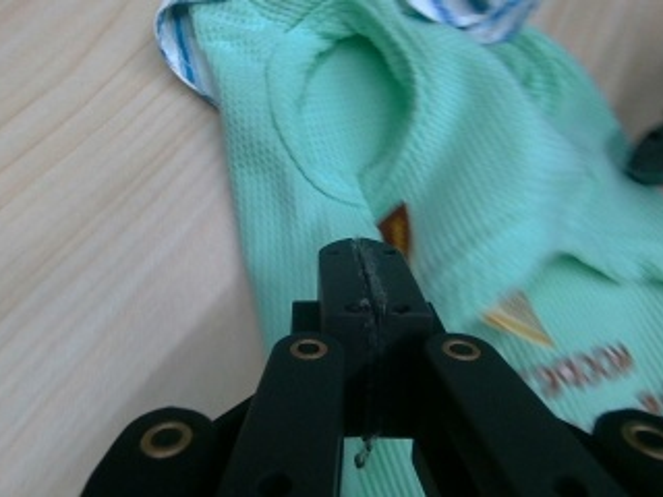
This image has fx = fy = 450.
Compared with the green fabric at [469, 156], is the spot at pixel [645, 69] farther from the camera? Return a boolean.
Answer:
True
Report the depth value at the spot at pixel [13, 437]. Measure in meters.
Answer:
About 0.122 meters.
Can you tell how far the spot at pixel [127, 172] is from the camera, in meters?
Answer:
About 0.152 meters.
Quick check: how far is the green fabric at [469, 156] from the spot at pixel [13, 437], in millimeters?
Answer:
About 154 millimeters.
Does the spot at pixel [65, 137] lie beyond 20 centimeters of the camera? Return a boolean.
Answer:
False
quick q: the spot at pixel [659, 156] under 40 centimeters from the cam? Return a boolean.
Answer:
True
